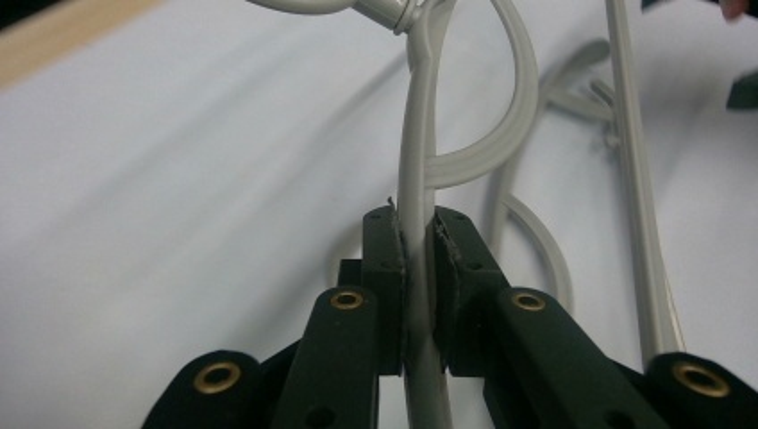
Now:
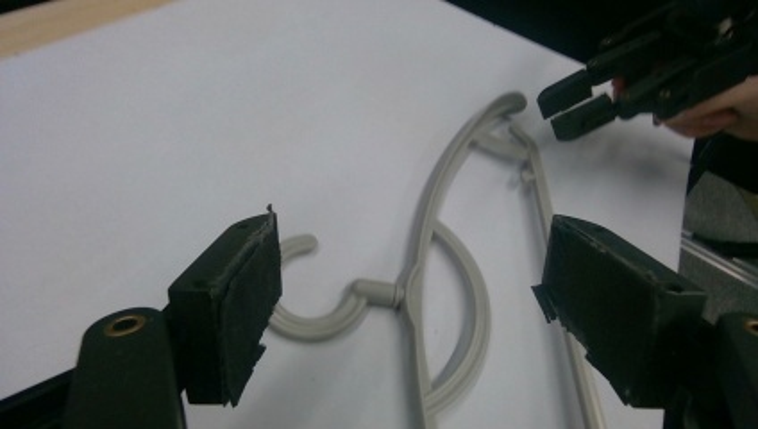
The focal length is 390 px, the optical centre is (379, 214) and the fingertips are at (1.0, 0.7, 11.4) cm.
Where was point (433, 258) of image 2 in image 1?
[508, 236]
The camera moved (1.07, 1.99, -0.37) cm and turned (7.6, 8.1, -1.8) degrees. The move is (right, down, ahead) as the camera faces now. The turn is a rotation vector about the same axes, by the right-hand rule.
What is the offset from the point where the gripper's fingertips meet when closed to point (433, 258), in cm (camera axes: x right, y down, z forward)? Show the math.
In image 1: (508, 236)
Lens distortion: small
Corrected for the turn = (508, 236) rotated by (-7.6, -8.1, 1.8) degrees = (449, 290)
Disparity in y = 290 - 258 = 32 px
Pixels from centre = 290 - 214 = 76 px
Depth = (focal length * move down - pixels from centre * move ahead) / disparity = (390 * 1.99 - 76 * (-0.37)) / 32 = (776.1 - (-28.12)) / 32 = 804.22 / 32 = 25.1 cm
Right of the camera = (x - centre x) * depth / focal length = (433 - 379) * 25.1 / 390 = 3.5 cm
Down from the camera = (y - centre y) * depth / focal length = (258 - 214) * 25.1 / 390 = 2.8 cm
From the fingertips = (right, down, depth) - fingertips = (3.5, 2.8, 25.1) - (1.0, 0.7, 11.4) = (2.5, 2.1, 13.7) cm
Between the fingers? no
